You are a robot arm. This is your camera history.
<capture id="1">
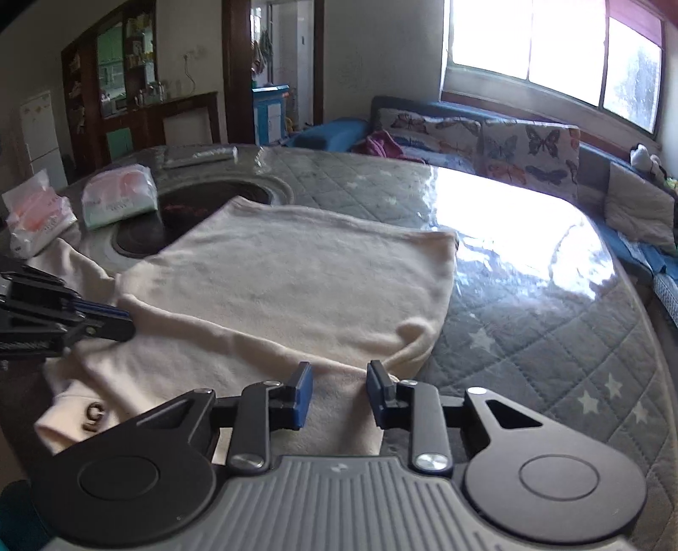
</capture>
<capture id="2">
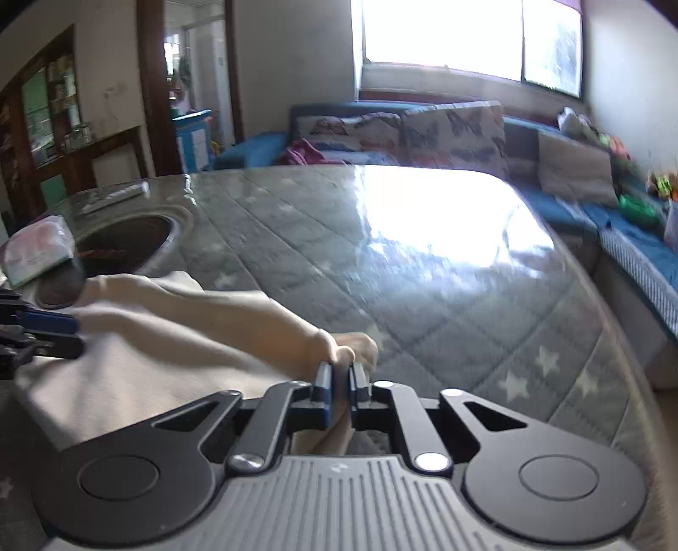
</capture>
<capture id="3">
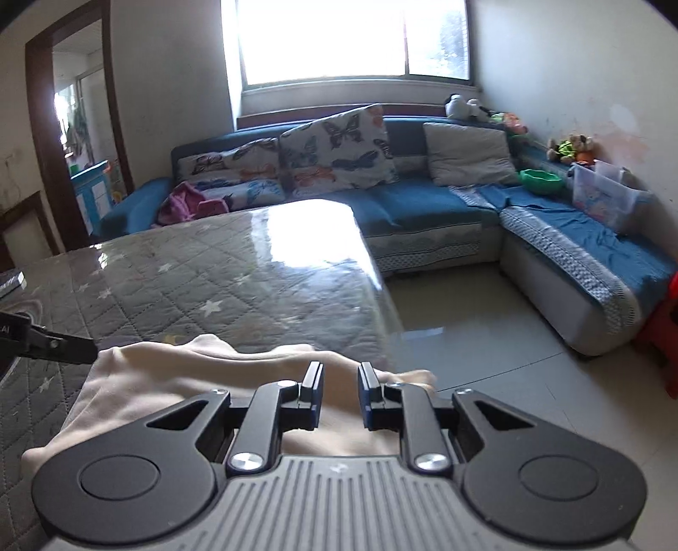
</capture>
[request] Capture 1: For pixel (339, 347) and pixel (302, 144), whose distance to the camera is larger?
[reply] Of pixel (339, 347) and pixel (302, 144), the one sitting further away is pixel (302, 144).
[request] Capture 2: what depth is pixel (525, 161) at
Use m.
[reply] The camera sees pixel (525, 161) at a depth of 1.575 m.
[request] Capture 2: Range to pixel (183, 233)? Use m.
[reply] Looking through the camera, pixel (183, 233) is about 0.361 m away.
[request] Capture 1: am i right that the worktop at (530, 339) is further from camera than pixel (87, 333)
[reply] yes
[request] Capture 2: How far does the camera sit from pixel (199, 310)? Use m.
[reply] From the lens, pixel (199, 310) is about 0.202 m away.
